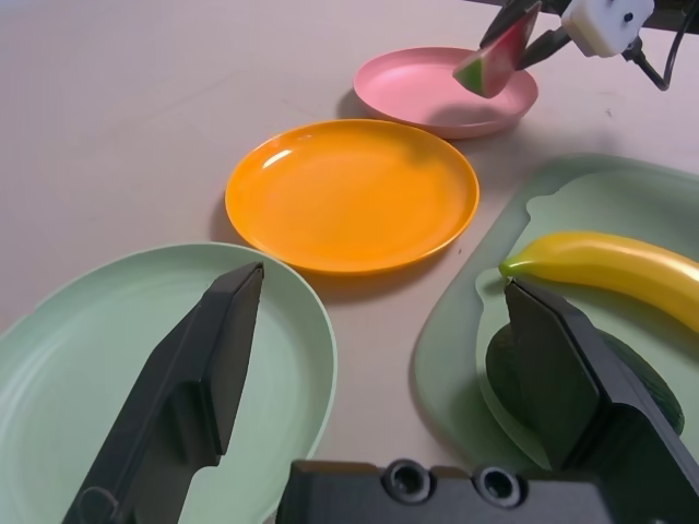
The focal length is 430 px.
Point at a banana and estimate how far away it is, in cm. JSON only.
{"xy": [639, 270], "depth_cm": 26.3}
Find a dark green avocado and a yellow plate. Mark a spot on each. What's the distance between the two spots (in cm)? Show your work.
Dark green avocado: pixel (500, 366), depth ≈ 20.0 cm
Yellow plate: pixel (339, 195), depth ≈ 37.0 cm
Offset across the image ≈ 13.2 cm
Depth offset = 37.0 − 20.0 = 17.0 cm
Distance = √(offset across the image² + depth offset²) = √(13.2² + 17.0²) = 21.5 cm
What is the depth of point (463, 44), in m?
0.567
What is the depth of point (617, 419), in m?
0.079
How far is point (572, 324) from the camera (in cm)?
9.5
